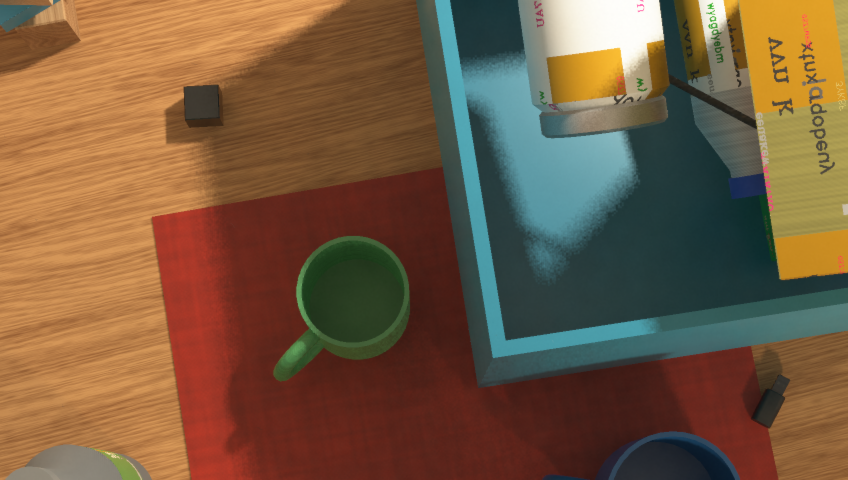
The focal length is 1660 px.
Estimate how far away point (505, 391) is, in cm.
110.1
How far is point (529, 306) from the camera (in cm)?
110.8
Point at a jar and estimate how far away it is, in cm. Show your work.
Location: (595, 64)
Edge pixels: (528, 71), (665, 53)
Span in pixels = sqrt((665 - 528)^2 + (71 - 53)^2) = 138 px
Physical span: about 7.7 cm
Depth = focal length * physical span / span in pixels = 1660 * 7.7 / 138 = 92.6 cm
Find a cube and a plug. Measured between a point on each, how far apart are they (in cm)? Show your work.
Cube: pixel (203, 106), depth: about 110.9 cm
Plug: pixel (771, 402), depth: about 109.0 cm
Offset in the image plane: about 42.3 cm
Depth offset = 110.9 - 109.0 = 1.9 cm
Straight-line distance = sqrt(offset in the image plane^2 + depth offset^2) = sqrt(42.3^2 + 1.9^2) = 42.3 cm
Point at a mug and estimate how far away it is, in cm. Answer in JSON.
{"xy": [348, 303], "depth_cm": 110.6}
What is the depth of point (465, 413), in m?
1.10
